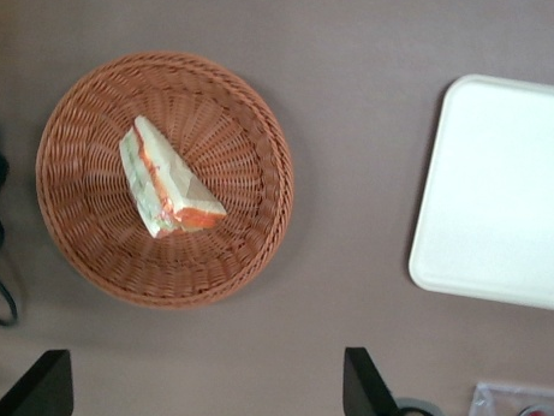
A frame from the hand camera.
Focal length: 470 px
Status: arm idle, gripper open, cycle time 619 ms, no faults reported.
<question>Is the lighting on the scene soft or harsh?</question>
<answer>Soft, with gentle shadows</answer>
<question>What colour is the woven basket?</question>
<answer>Reddish brown</answer>
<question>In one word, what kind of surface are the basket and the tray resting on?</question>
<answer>Tabletop</answer>
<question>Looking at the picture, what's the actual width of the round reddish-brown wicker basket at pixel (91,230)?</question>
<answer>29.1 cm</answer>
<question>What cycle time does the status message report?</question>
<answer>619 ms</answer>
